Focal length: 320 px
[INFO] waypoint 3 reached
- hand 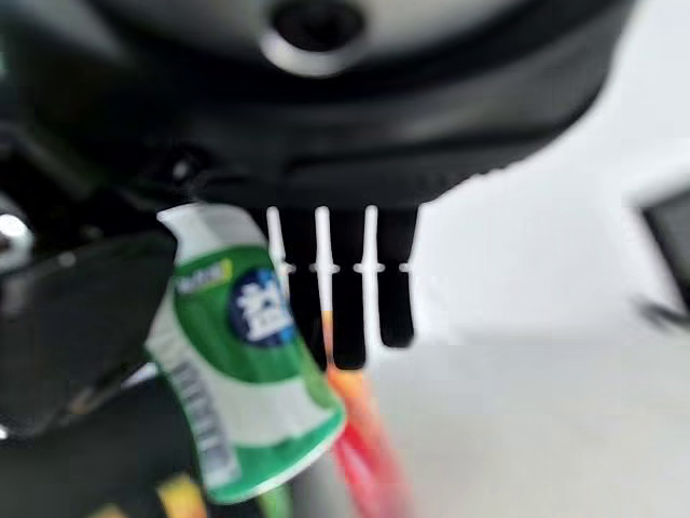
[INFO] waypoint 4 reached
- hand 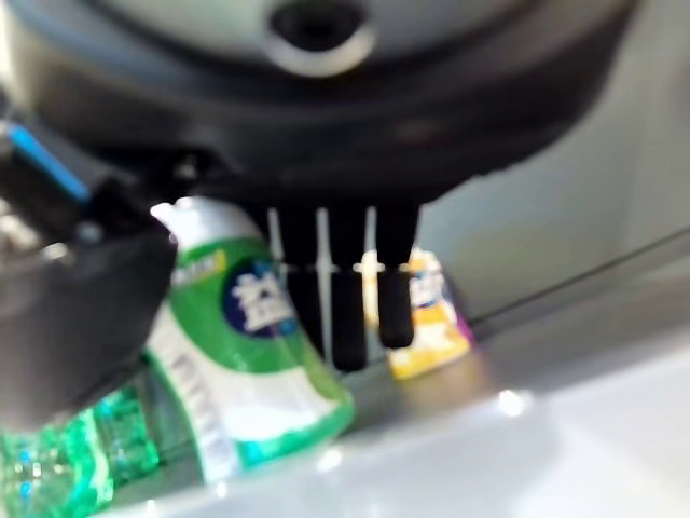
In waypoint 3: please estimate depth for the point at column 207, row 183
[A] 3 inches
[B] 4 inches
[A]
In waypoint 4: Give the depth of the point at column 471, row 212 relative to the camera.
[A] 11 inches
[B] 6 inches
[A]
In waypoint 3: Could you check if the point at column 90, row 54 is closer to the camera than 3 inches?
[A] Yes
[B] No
[A]
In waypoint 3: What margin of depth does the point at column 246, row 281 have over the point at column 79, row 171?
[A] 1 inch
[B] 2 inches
[A]
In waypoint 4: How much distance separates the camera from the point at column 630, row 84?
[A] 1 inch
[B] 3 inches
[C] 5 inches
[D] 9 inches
[D]
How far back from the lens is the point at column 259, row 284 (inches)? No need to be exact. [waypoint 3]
4 inches.
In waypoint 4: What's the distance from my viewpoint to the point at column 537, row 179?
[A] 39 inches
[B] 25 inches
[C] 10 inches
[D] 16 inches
[C]
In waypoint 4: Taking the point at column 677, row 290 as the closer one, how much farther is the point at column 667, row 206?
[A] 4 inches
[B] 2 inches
[A]
